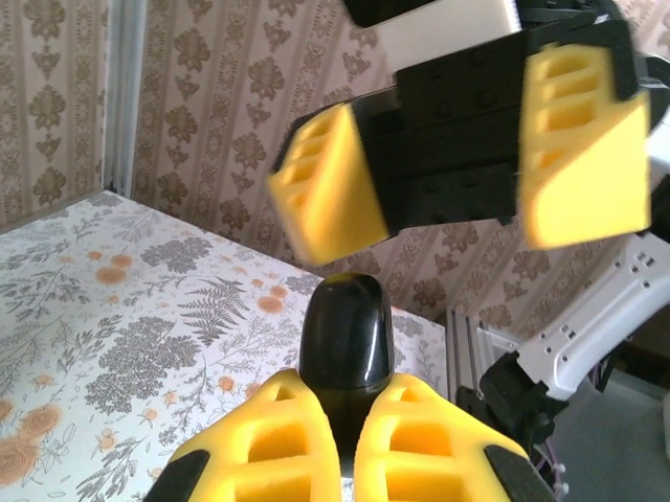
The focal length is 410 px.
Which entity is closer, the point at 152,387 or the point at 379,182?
the point at 379,182

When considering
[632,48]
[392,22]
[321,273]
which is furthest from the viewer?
[321,273]

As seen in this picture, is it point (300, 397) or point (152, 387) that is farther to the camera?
point (152, 387)

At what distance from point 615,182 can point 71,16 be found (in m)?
0.782

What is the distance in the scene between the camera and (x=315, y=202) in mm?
124

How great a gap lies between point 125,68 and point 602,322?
0.832 meters

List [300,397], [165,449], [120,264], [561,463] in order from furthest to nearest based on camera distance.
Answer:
[120,264] > [561,463] > [165,449] > [300,397]

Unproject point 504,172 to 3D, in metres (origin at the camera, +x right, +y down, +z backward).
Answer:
(0.065, -0.031, -0.160)

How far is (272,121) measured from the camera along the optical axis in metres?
0.733

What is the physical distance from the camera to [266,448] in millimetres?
70

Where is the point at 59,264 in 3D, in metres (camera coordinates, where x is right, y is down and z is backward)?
(-0.403, 0.018, -0.582)

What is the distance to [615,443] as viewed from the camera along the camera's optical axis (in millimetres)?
642

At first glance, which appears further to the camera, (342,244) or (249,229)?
(249,229)

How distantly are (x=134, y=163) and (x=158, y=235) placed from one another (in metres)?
0.214

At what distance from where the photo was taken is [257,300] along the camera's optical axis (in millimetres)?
657

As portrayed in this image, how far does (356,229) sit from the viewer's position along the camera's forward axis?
0.148 metres

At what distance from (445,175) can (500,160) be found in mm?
22

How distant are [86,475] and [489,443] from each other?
43.6 cm

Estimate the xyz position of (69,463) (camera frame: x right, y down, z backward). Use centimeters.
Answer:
(-24.9, 19.7, -37.4)

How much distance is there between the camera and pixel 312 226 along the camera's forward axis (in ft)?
0.396

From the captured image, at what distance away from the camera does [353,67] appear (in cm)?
66.7

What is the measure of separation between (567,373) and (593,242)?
1.202 feet

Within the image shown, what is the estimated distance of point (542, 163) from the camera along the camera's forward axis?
9.2cm
